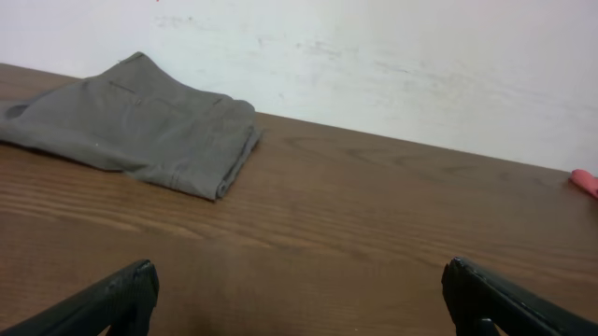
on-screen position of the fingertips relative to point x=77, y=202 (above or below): below
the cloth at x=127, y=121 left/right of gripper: left
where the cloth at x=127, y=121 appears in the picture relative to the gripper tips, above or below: above
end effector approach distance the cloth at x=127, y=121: 32 cm
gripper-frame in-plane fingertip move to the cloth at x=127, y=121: left 23 cm and down 5 cm
